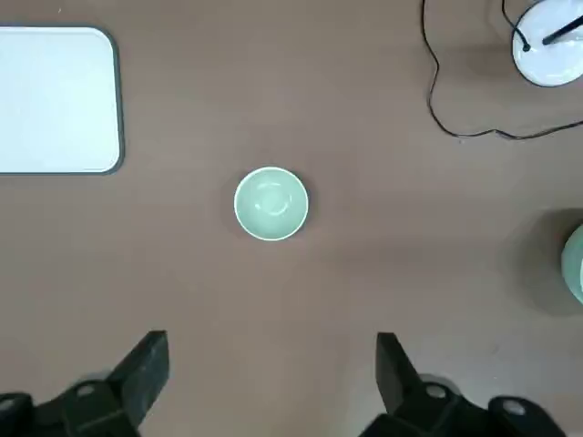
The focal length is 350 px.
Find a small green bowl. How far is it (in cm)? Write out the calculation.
Position in the image: (272, 204)
Edge pixels: (233, 203), (308, 203)
Size in the image = 308 - 233 = 75 px
Real size ≈ 12.5 cm
Depth = focal length * real size / size in the image = 350 * 12.5 / 75 = 58.3 cm
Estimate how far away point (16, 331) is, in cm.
66.9
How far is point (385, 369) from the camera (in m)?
0.123
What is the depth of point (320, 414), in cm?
68.6
